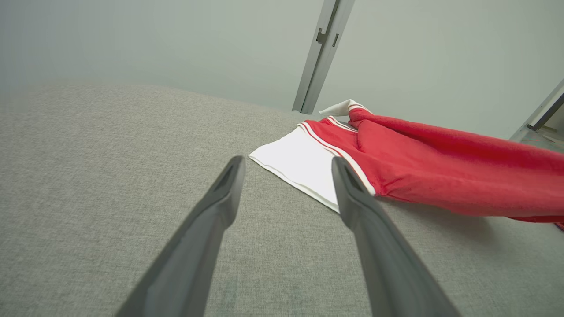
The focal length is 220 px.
deeper of the spot at [118, 56] and the spot at [387, 94]: spot at [387, 94]
estimated depth of the spot at [224, 189] (m): 0.082
the spot at [120, 245] observed depth (m): 0.153
